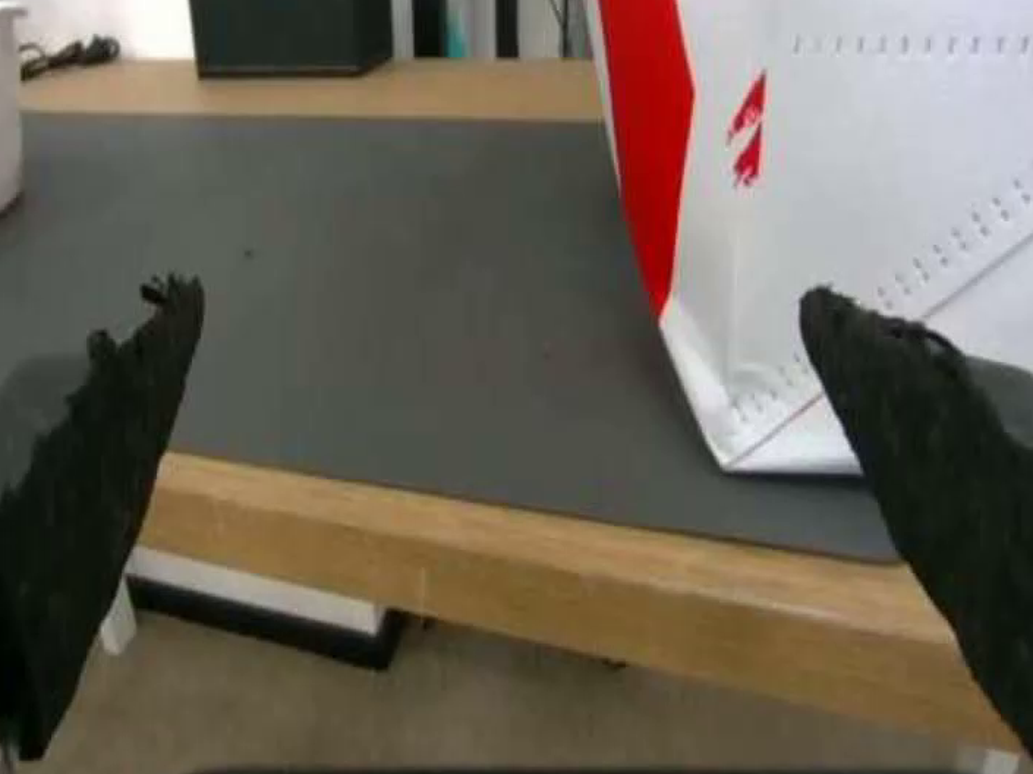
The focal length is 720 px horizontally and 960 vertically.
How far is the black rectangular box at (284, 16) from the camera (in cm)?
81.8
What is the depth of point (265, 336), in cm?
34.7
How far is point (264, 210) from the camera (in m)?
0.470
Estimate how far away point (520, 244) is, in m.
0.424
